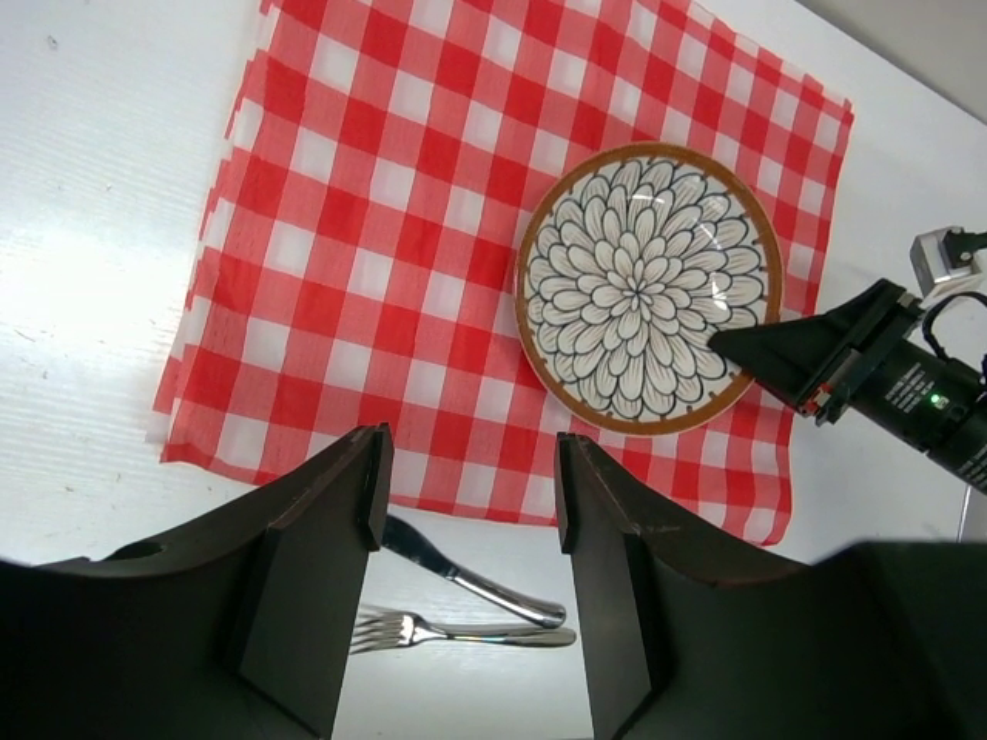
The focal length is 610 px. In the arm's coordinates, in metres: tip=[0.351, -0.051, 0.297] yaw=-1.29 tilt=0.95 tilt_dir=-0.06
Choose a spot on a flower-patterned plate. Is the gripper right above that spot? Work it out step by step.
Flower-patterned plate: pixel (650, 255)
Going straight down, the gripper lands at: (313, 396)
Gap right in the image ≈ 0.239 m
Gap up in the image ≈ 0.105 m
Image right, in the arm's axes = (cos(yaw), sin(yaw)) = (cos(-1.29), sin(-1.29)) = (0.277, -0.961)
Image up, in the arm's axes = (-sin(yaw), cos(yaw)) = (0.961, 0.277)
Move = gap right * image right + gap up * image up = 0.239 * (0.277, -0.961) + 0.105 * (0.961, 0.277) = (0.167, -0.201) m
Target = tip + move = (0.351, -0.051) + (0.167, -0.201) = (0.518, -0.252) m
Distance to move = sqrt(0.167^2 + (-0.201)^2) = 0.261 m
Lined up (within 0.02 m)? 0.261 >= 0.02, so no
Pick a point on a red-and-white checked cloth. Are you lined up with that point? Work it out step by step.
Red-and-white checked cloth: pixel (403, 134)
Going straight down, the gripper lands at: (313, 396)
Gap right in the image ≈ 0.058 m
Gap up in the image ≈ 0.180 m
Image right, in the arm's axes = (cos(yaw), sin(yaw)) = (cos(-1.29), sin(-1.29)) = (0.277, -0.961)
Image up, in the arm's axes = (-sin(yaw), cos(yaw)) = (0.961, 0.277)
Move = gap right * image right + gap up * image up = 0.058 * (0.277, -0.961) + 0.180 * (0.961, 0.277) = (0.189, -0.006) m
Target = tip + move = (0.351, -0.051) + (0.189, -0.006) = (0.540, -0.057) m
Distance to move = sqrt(0.189^2 + (-0.006)^2) = 0.189 m
Lined up (within 0.02 m)? 0.189 >= 0.02, so no
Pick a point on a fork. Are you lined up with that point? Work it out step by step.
Fork: pixel (381, 628)
Going straight down, the gripper lands at: (313, 396)
Gap right in the image ≈ 0.049 m
Gap up in the image ≈ -0.169 m
Image right, in the arm's axes = (cos(yaw), sin(yaw)) = (cos(-1.29), sin(-1.29)) = (0.277, -0.961)
Image up, in the arm's axes = (-sin(yaw), cos(yaw)) = (0.961, 0.277)
Move = gap right * image right + gap up * image up = 0.049 * (0.277, -0.961) + (-0.169) * (0.961, 0.277) = (-0.149, -0.094) m
Target = tip + move = (0.351, -0.051) + (-0.149, -0.094) = (0.202, -0.145) m
Distance to move = sqrt((-0.149)^2 + (-0.094)^2) = 0.176 m
Lined up (within 0.02 m)? 0.176 >= 0.02, so no
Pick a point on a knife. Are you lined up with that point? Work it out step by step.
Knife: pixel (403, 538)
Going straight down, the gripper lands at: (313, 396)
Gap right in the image ≈ 0.063 m
Gap up in the image ≈ -0.105 m
Image right, in the arm's axes = (cos(yaw), sin(yaw)) = (cos(-1.29), sin(-1.29)) = (0.277, -0.961)
Image up, in the arm's axes = (-sin(yaw), cos(yaw)) = (0.961, 0.277)
Move = gap right * image right + gap up * image up = 0.063 * (0.277, -0.961) + (-0.105) * (0.961, 0.277) = (-0.083, -0.090) m
Target = tip + move = (0.351, -0.051) + (-0.083, -0.090) = (0.268, -0.141) m
Distance to move = sqrt((-0.083)^2 + (-0.090)^2) = 0.122 m
Lined up (within 0.02 m)? 0.122 >= 0.02, so no
